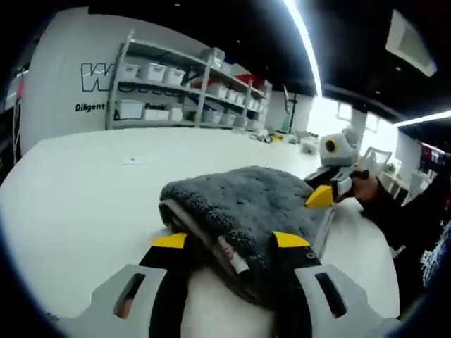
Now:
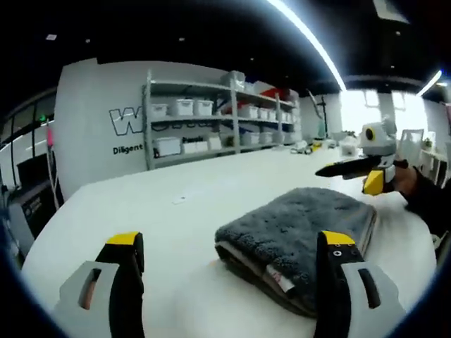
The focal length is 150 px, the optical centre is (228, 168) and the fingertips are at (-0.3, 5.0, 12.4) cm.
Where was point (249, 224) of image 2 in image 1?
[202, 186]
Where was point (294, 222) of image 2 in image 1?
[251, 197]
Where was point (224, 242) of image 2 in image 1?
[170, 201]
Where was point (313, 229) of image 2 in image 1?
[271, 210]
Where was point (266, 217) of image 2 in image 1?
[221, 183]
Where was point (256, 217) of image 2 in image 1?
[211, 180]
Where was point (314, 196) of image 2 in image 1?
[275, 176]
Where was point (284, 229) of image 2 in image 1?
[241, 200]
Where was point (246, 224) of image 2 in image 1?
[199, 184]
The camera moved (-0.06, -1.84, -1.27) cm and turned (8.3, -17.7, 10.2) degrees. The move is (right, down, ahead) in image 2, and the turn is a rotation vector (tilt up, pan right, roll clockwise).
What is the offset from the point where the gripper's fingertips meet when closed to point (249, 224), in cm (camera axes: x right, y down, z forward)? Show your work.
Match in image 1: (202, 186)
Lens distortion: too large to triangulate
Depth ≈ 14.1 cm
Right of the camera ≈ 2.1 cm
Down from the camera ≈ 5.6 cm
From the fingertips = (right, down, depth) - fingertips = (2.1, 5.6, 14.1) - (-0.3, 5.0, 12.4) = (2.4, 0.6, 1.7) cm
If I closed now, would that point be between the fingertips? no
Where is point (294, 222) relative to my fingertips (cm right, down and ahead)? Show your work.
Match in image 1: (251, 197)
Lens distortion: too large to triangulate
Depth ≈ 14.0 cm
Right of the camera ≈ 7.0 cm
Down from the camera ≈ 5.7 cm
From the fingertips = (right, down, depth) - fingertips = (7.0, 5.7, 14.0) - (-0.3, 5.0, 12.4) = (7.3, 0.7, 1.6) cm
If I closed now, would that point be between the fingertips? no
